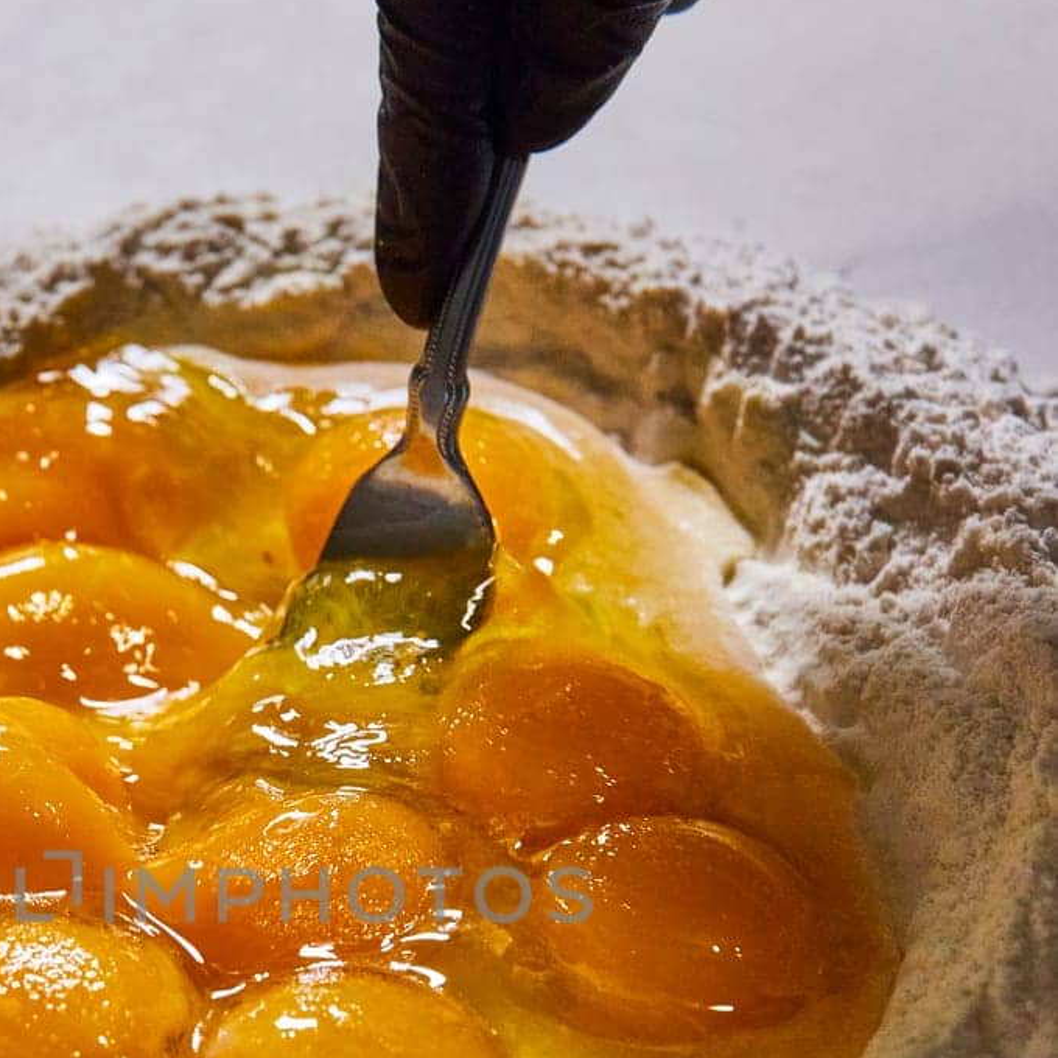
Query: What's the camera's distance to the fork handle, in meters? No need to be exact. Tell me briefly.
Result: I'd say 0.47 meters.
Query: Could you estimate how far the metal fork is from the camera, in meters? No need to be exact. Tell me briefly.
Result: About 0.48 meters from the camera.
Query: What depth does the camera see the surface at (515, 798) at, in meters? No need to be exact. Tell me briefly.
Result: Roughly 0.46 meters from the viewpoint.
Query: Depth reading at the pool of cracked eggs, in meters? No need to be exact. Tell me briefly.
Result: That's 0.45 meters.
